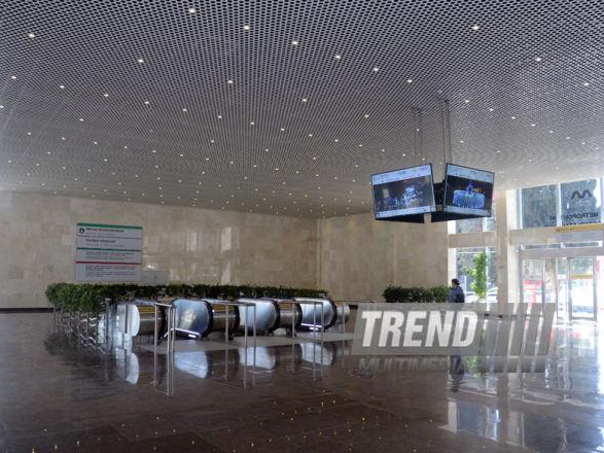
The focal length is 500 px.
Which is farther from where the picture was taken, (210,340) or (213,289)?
(213,289)

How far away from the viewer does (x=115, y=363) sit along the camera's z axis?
8.18 meters

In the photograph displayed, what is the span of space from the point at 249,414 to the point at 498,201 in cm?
1792

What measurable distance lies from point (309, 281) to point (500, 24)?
23850mm

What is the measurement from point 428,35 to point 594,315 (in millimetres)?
15964

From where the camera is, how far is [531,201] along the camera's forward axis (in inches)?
798

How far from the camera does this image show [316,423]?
15.9ft

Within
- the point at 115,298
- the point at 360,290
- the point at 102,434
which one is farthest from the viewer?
the point at 360,290

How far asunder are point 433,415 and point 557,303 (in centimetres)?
1696

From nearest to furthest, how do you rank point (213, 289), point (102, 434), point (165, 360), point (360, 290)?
point (102, 434)
point (165, 360)
point (213, 289)
point (360, 290)

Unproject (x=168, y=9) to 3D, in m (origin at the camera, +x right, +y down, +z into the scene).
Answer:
(-1.68, -2.72, 6.30)

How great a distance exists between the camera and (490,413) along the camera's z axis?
17.1 feet

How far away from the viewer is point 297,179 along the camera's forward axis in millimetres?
17508

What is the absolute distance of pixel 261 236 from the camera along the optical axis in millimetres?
27827

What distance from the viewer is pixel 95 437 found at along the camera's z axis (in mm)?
4372

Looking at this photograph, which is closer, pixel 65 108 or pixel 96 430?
pixel 96 430

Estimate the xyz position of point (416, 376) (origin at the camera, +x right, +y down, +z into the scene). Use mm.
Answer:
(1662, 2178, 7197)

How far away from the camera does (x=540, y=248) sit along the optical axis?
19699 mm

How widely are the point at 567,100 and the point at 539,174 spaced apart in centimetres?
757

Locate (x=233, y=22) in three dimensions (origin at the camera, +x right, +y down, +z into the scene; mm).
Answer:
(-905, -2683, 6559)

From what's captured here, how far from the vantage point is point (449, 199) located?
9.74 meters

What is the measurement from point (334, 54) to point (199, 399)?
205 inches
